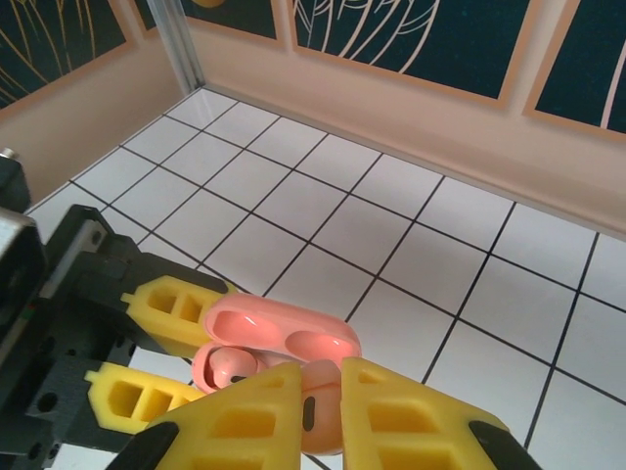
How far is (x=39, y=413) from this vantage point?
0.123 m

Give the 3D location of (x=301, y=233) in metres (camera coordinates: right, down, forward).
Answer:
(-0.014, -0.007, 0.512)

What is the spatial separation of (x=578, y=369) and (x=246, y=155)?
1.684 feet

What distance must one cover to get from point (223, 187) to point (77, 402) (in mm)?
475

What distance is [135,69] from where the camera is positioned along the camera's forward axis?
2.303 ft

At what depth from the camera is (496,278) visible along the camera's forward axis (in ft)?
1.463

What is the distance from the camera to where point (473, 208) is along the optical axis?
512mm

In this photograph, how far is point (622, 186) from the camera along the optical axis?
450 millimetres

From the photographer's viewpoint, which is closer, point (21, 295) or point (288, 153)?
point (21, 295)

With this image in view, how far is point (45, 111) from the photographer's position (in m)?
0.608

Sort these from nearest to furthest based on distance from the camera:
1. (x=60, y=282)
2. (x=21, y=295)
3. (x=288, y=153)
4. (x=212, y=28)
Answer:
(x=21, y=295) < (x=60, y=282) < (x=288, y=153) < (x=212, y=28)

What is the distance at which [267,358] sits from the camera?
14.9 cm

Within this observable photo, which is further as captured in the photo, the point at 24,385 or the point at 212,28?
the point at 212,28

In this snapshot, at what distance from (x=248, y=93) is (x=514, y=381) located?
2.079ft

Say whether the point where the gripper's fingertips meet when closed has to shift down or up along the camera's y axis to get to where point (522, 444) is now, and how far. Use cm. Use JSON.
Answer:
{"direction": "down", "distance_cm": 14.9}

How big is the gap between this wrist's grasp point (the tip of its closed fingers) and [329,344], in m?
0.051

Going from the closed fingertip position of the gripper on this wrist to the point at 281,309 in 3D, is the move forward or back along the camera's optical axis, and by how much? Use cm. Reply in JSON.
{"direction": "forward", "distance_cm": 4.9}

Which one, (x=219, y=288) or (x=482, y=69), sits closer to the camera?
(x=219, y=288)

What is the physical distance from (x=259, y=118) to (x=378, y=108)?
0.213 meters

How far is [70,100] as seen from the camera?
0.633 m

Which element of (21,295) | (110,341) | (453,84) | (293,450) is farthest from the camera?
(453,84)

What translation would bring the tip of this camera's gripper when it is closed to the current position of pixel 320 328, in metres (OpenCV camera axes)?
(0.001, -0.002, 0.049)

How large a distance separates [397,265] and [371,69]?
284 millimetres

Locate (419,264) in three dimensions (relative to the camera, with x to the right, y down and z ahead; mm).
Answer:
(129, 31, 467)

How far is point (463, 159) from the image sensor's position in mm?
554

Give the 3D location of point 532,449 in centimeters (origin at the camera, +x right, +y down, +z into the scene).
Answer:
(19.5, 18.7, 34.0)

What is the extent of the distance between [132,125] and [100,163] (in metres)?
0.121
